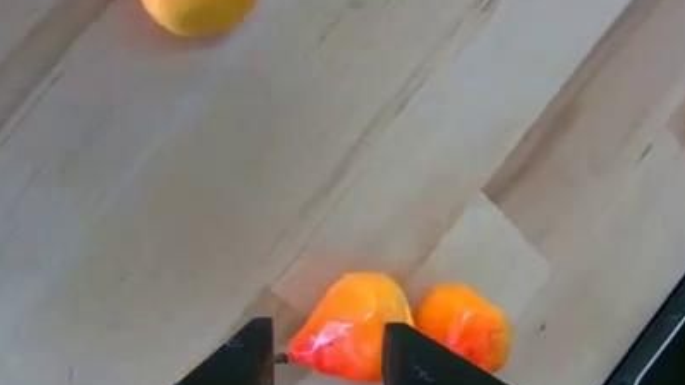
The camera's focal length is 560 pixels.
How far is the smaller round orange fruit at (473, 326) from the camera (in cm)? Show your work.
Real size: about 2.9 cm
Edge pixels: (424, 296), (509, 348)
Size in the image = sqrt((509 - 424)^2 + (348 - 296)^2) = 100 px
Depth = focal length * real size / size in the image = 560 * 2.9 / 100 = 16.2 cm
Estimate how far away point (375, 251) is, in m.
0.178
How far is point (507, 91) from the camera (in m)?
0.182
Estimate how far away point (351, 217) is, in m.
0.174
